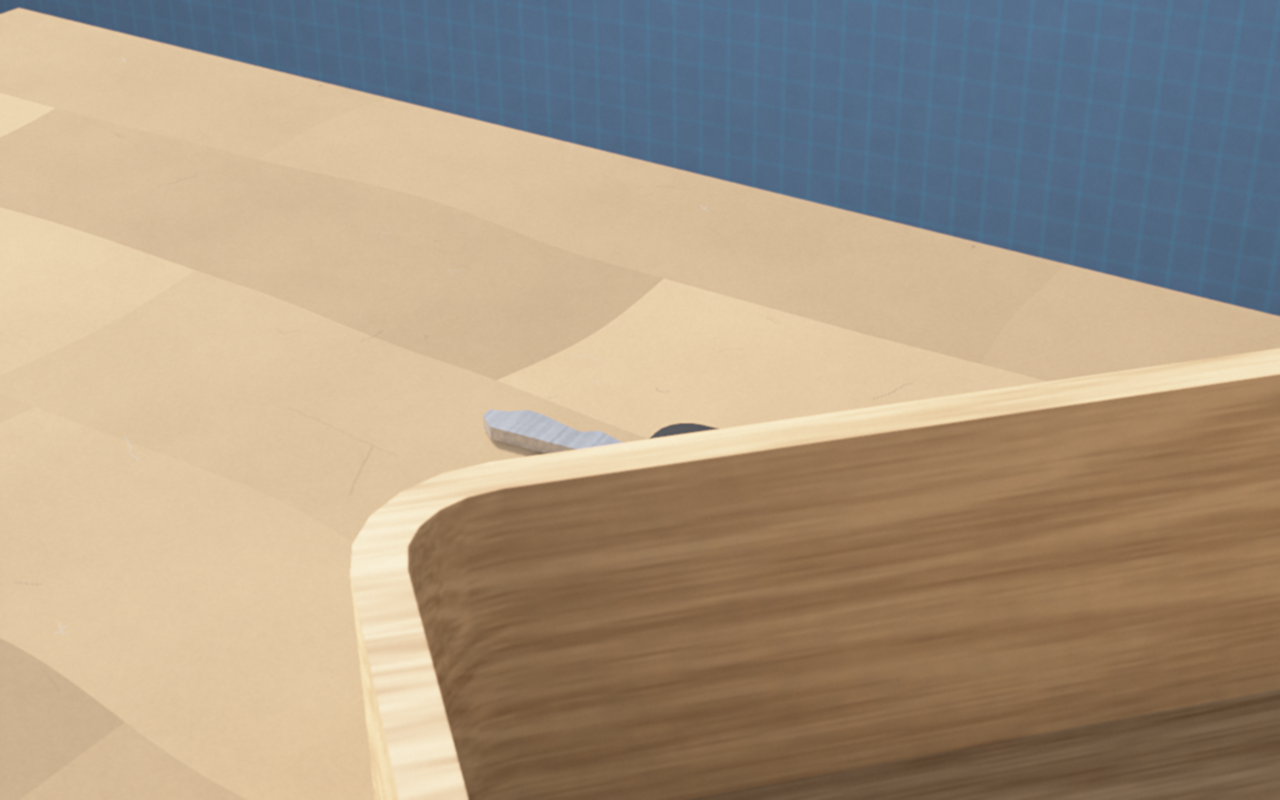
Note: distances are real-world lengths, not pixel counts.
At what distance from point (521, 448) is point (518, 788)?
0.310ft

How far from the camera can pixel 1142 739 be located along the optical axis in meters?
0.24

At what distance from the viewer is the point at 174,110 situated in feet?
1.47

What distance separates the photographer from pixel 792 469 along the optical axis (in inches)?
8.35

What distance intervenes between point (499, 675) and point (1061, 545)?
0.227ft

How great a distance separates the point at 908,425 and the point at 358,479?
0.12 m

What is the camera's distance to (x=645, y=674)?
221 mm

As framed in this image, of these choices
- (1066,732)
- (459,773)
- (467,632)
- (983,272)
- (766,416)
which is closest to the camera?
(459,773)

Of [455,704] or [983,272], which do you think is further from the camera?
[983,272]

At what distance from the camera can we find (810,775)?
0.23 meters

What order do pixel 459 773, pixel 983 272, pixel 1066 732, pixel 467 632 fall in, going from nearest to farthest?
pixel 459 773
pixel 467 632
pixel 1066 732
pixel 983 272

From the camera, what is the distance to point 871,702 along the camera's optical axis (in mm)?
232

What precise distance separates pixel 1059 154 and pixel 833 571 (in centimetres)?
229.6

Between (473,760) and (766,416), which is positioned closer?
(473,760)

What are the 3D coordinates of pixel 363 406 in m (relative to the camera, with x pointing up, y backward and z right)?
(-0.001, -0.323, -0.047)

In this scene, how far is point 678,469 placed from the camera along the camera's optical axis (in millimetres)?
208

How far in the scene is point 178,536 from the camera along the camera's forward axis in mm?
289

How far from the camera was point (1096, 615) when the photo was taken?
0.23 metres

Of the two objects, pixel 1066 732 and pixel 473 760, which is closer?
pixel 473 760

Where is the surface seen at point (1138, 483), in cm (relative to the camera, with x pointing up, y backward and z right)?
(-1.0, -22.6, 6.0)

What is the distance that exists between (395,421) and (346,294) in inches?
1.99

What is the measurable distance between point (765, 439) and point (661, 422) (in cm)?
10.6

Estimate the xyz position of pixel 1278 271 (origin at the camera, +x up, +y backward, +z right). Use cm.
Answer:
(16.0, -235.8, 79.7)
